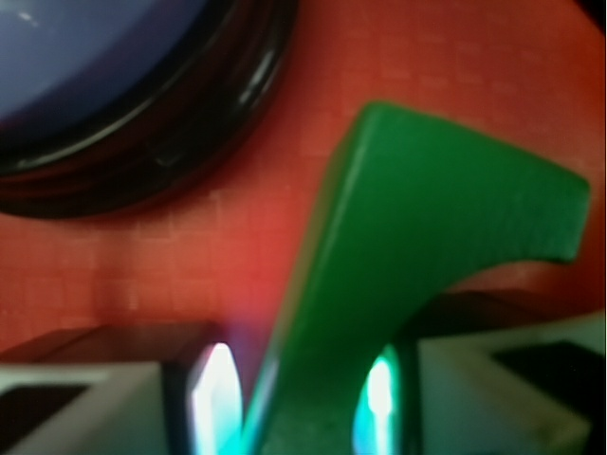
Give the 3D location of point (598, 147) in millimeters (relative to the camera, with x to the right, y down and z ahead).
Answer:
(72, -20, 64)

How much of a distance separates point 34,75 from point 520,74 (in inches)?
3.40

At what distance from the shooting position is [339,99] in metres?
0.063

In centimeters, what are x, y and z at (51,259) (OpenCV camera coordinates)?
(-4.9, 0.6, 6.2)

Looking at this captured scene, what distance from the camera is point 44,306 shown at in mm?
62

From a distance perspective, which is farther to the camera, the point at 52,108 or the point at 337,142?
the point at 337,142

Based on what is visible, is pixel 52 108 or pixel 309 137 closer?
pixel 52 108

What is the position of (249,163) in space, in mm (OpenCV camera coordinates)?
(-8, -14, 63)

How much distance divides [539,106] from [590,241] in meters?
0.032

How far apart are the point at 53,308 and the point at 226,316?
37 millimetres

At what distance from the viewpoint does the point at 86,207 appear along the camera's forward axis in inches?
2.05

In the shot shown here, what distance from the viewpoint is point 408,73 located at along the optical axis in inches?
2.47

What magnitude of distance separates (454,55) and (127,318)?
88 millimetres

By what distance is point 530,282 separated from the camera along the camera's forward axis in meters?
0.063

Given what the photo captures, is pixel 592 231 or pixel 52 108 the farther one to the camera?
pixel 592 231

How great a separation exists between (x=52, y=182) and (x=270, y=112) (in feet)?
0.132

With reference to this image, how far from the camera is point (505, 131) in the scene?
0.063 m

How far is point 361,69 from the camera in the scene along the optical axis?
63 mm

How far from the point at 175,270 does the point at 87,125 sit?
0.032 metres

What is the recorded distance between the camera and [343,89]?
0.063 metres

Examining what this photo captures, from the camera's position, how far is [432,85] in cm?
6.3
